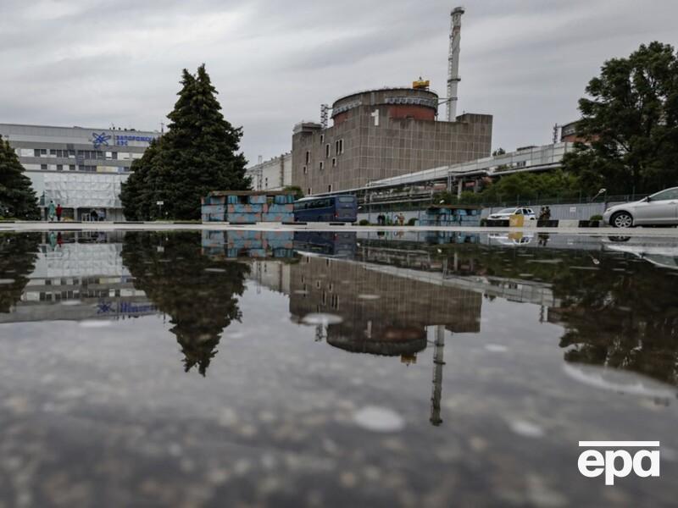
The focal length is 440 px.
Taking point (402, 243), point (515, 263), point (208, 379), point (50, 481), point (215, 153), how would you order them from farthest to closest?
1. point (215, 153)
2. point (402, 243)
3. point (515, 263)
4. point (208, 379)
5. point (50, 481)

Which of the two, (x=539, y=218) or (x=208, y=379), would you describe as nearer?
(x=208, y=379)

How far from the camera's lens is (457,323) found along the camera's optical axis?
2293mm

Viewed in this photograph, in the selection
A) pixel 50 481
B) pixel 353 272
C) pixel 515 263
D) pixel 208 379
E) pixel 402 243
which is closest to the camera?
pixel 50 481

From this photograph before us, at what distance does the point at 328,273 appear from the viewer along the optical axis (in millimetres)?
4270

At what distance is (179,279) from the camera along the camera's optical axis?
3660mm

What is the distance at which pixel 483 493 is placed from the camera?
2.91 feet

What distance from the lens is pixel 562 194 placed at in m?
36.1

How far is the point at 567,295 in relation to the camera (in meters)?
3.11

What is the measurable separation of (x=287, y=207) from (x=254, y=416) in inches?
1009

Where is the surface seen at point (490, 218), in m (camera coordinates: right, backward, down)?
(12.42, -36.00, -2.96)

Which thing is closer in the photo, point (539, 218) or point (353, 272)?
point (353, 272)

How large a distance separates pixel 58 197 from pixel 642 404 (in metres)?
74.9

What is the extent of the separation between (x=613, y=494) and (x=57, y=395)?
1.49 meters

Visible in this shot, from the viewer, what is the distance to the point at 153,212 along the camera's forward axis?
35.6 m

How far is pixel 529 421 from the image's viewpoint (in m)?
1.20

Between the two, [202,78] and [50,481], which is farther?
[202,78]

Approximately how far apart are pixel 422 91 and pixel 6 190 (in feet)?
206

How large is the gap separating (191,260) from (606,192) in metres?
33.9

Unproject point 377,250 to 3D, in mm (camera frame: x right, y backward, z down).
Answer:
(670, -7617, -66)

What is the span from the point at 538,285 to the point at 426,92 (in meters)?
79.9

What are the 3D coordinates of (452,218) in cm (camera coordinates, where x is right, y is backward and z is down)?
(911, -3528, -283)

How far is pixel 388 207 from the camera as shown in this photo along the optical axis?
58.1m
